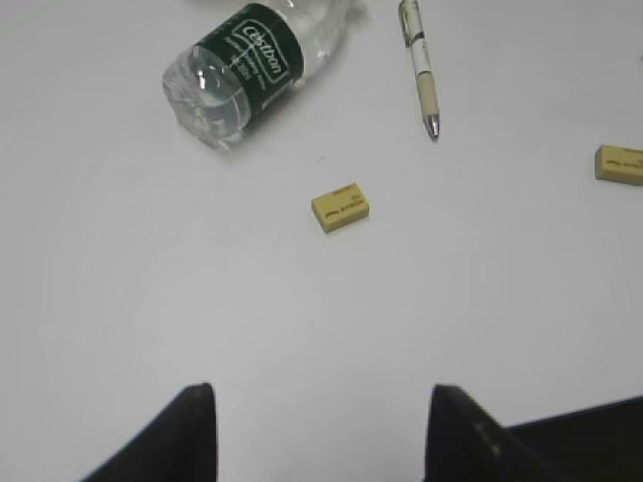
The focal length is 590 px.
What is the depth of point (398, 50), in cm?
45.1
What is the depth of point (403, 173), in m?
0.40
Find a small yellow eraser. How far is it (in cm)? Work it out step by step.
Pixel: (617, 163)
Endpoints: (620, 181), (625, 147)
Size in the image = sqrt((625 - 620)**2 + (181 - 147)**2) = 34 px
Actual size ~ 2.3 cm
Depth = focal length * actual size / size in the image = 590 * 2.3 / 34 = 39.9 cm
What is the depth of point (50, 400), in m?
0.33
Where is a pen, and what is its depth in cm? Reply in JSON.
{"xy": [410, 21], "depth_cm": 45.2}
